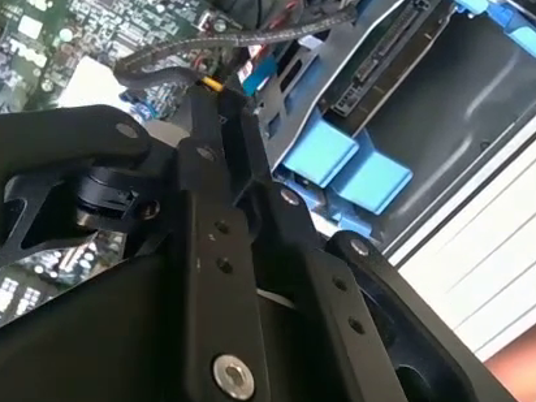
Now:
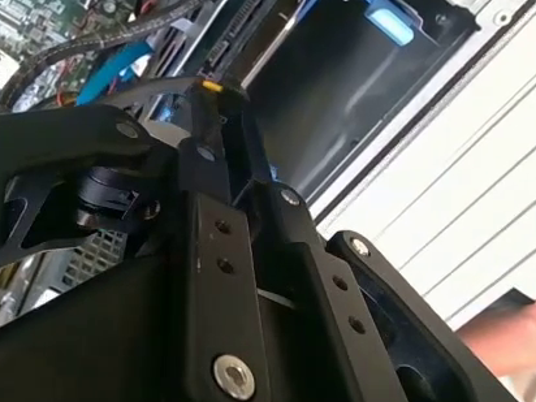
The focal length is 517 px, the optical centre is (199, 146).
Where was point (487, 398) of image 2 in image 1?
on the gripper
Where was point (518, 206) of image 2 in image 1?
out of view
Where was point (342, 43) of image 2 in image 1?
[451, 54]
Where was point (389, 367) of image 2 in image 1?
on the gripper
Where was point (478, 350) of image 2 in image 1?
out of view
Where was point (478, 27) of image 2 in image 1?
out of view
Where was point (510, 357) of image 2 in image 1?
out of view
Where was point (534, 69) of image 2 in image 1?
out of view
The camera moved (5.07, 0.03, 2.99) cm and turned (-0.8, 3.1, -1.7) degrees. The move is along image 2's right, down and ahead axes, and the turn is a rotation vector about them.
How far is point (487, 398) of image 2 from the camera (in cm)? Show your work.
Match in image 1: it moves with the camera, so can't triangulate
Estimated depth ≈ 8.4 cm
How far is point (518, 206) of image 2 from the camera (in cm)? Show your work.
Match in image 1: out of view, so can't triangulate
Estimated depth ≈ 38.9 cm
